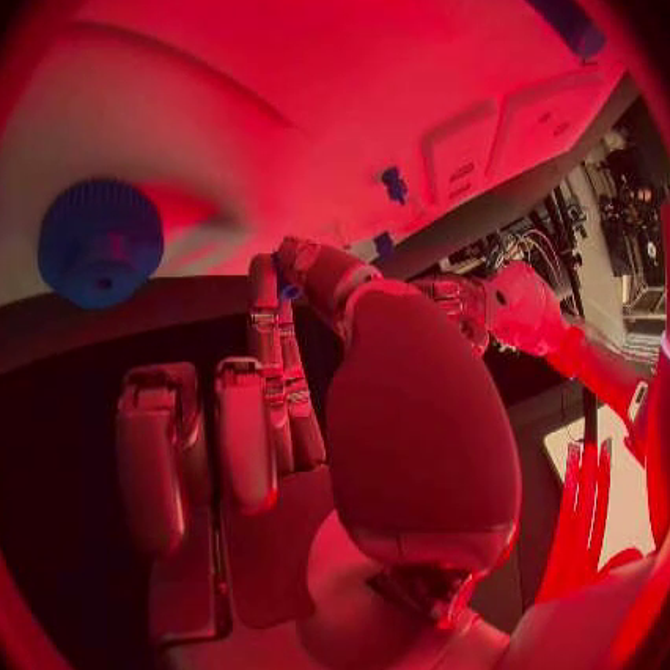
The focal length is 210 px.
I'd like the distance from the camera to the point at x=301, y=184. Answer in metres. That's 0.111 metres.
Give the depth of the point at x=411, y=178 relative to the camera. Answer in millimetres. Close to 147 millimetres.
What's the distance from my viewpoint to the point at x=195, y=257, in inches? The depth is 4.6 inches.
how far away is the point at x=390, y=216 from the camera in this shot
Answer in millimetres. It's 200 millimetres away.
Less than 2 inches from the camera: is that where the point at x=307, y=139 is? No
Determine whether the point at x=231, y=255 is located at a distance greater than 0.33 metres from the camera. No
